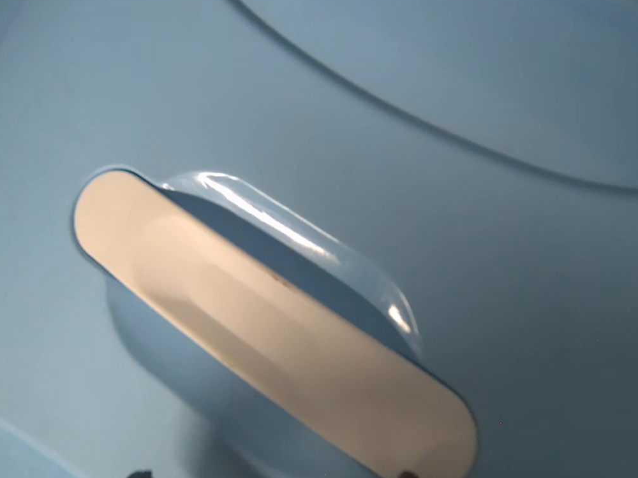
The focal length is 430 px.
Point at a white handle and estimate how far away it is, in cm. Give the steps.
Pixel: (364, 398)
Edge pixels: (77, 201), (468, 469)
Size in pixels = √((468 − 77)² + (469 − 201)²) = 474 px
Physical size ≈ 11.2 cm
Distance = focal length × physical size / size in pixels = 430 × 11.2 / 474 = 10.2 cm
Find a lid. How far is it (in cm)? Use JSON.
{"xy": [581, 127], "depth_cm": 9.3}
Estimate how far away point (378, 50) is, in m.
0.105
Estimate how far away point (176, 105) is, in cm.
11.5
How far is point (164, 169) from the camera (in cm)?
11.3
